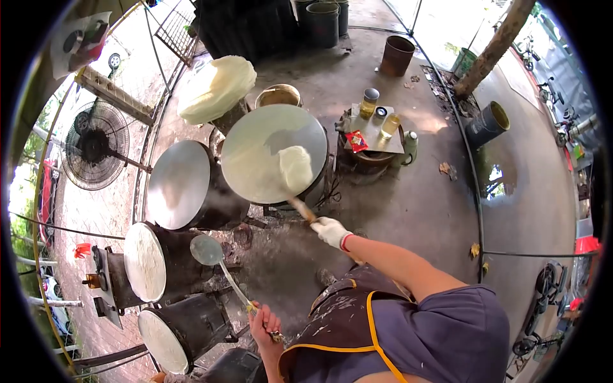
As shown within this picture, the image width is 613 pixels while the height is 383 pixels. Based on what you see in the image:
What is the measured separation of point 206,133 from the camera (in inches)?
67.13

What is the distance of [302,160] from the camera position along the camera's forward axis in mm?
649

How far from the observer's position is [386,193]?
4.726ft

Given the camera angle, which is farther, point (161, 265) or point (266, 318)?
point (161, 265)

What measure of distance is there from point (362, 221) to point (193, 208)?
3.783 feet

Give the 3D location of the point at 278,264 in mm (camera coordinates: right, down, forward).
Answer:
(-219, 521, 1390)

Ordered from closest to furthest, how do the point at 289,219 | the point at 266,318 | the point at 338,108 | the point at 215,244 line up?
1. the point at 266,318
2. the point at 215,244
3. the point at 289,219
4. the point at 338,108

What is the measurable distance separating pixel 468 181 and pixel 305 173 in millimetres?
1717

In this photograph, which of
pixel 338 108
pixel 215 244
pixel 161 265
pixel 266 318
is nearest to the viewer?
pixel 266 318

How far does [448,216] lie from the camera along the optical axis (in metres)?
1.40

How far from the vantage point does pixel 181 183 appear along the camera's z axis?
0.66 meters

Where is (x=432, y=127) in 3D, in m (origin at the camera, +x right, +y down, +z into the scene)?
(1.195, -0.643, 1.533)

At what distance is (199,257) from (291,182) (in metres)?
0.37

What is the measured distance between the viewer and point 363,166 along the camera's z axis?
1.10 meters

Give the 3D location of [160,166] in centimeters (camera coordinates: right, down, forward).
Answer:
(-65.9, -12.8, 68.9)

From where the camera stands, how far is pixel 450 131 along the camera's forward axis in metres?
1.50

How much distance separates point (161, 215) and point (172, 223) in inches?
3.34

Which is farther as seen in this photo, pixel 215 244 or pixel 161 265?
pixel 161 265

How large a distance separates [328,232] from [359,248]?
0.10m

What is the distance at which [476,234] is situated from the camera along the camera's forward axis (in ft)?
4.45

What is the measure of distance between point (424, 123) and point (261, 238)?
179.5 cm

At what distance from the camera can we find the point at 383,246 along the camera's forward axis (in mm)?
412

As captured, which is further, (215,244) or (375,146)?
(375,146)
